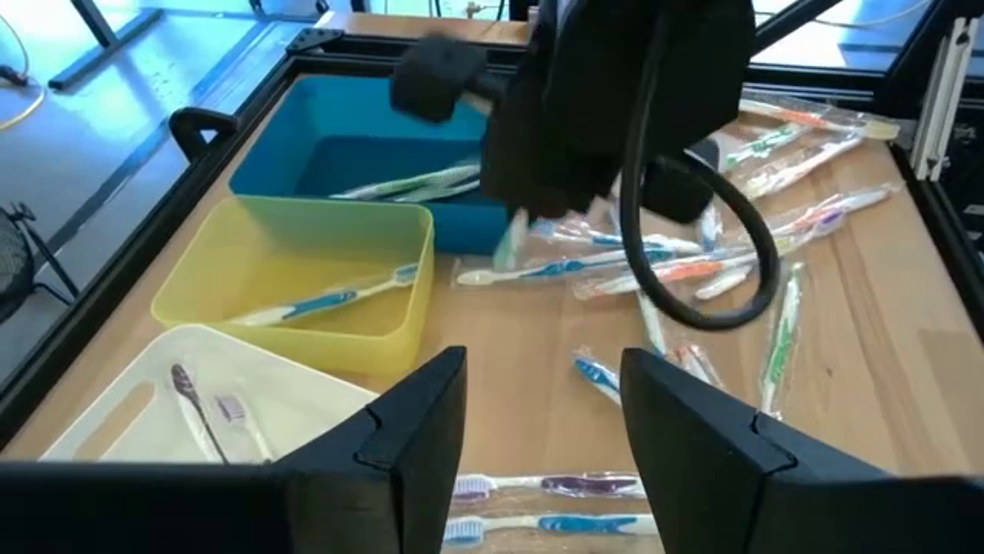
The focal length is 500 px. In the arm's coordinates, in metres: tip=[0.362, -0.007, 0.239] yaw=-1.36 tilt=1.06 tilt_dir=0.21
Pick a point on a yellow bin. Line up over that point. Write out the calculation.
Yellow bin: pixel (294, 277)
Where the gripper would land: below the picture
Offset right in the picture ~ -0.192 m
Offset up in the picture ~ 0.233 m
Picture right, in the arm's axes = (cos(yaw), sin(yaw)) = (cos(-1.36), sin(-1.36)) = (0.209, -0.978)
Picture up, in the arm's axes = (-sin(yaw), cos(yaw)) = (0.978, 0.209)
Move = offset right * picture right + offset up * picture up = -0.192 * (0.209, -0.978) + 0.233 * (0.978, 0.209) = (0.188, 0.236) m
New position = tip + move = (0.362, -0.007) + (0.188, 0.236) = (0.550, 0.229) m
Length of the move = sqrt(0.188**2 + 0.236**2) = 0.302 m
Already lined up (within 0.02 m)? 0.302 >= 0.02, so no
